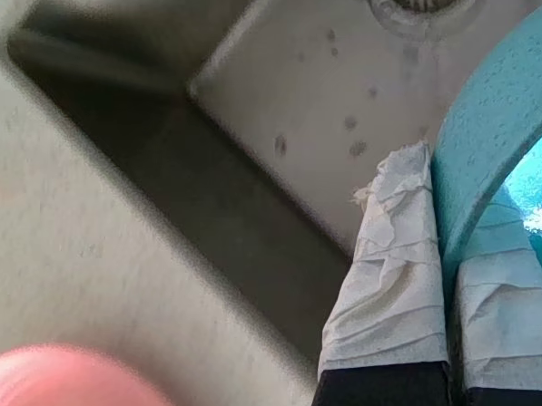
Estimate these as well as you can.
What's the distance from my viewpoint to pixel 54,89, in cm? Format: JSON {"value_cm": 41.8}
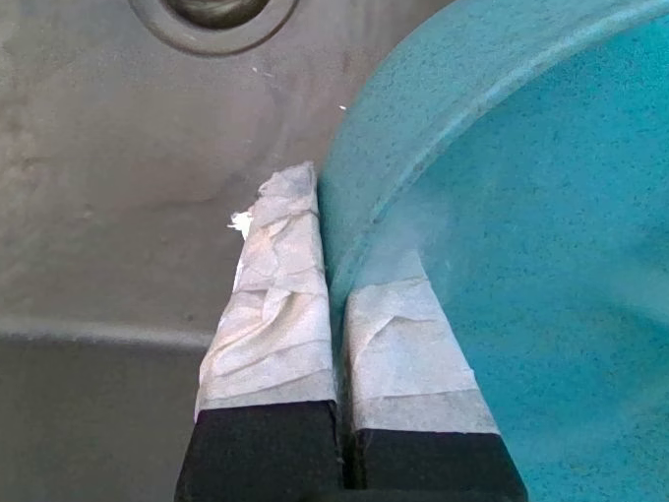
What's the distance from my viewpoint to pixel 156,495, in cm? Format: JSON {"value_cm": 34.4}
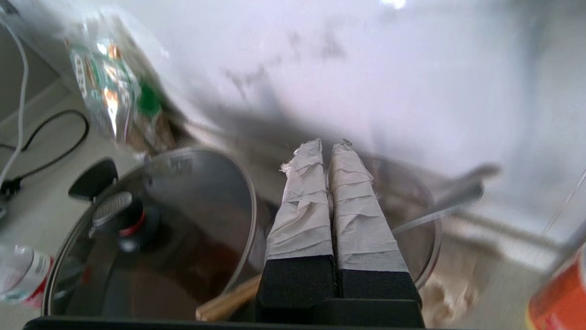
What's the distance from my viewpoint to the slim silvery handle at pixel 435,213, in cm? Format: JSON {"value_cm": 29.2}
